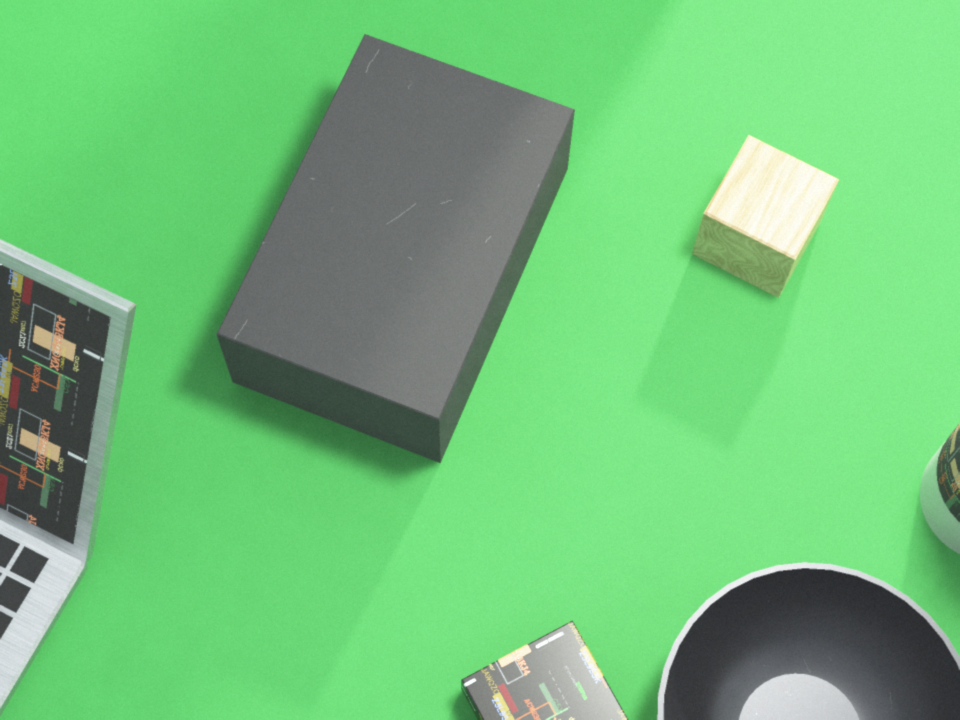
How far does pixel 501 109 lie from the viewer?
3.456 feet

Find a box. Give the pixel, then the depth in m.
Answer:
(398, 247), 1.021 m

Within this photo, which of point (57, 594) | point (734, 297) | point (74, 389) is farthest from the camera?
point (734, 297)

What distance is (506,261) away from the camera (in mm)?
1019

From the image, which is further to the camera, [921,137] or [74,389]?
[921,137]

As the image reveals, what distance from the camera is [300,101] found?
1143mm

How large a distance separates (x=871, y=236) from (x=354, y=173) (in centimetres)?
32.4

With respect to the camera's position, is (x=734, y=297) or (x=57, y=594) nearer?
(x=57, y=594)

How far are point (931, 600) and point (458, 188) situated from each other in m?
0.358

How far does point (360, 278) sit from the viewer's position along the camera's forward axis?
1014mm

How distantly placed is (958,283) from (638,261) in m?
0.195

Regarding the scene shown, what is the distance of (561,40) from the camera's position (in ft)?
3.807

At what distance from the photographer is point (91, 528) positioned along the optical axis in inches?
39.55

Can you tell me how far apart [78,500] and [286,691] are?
0.514 ft

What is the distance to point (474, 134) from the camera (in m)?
1.047

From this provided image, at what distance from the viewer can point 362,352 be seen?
3.274 feet

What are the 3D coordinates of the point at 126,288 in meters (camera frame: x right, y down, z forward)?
(-0.214, -0.043, 1.095)

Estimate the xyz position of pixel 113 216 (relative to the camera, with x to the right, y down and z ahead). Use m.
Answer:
(-0.226, -0.088, 1.112)
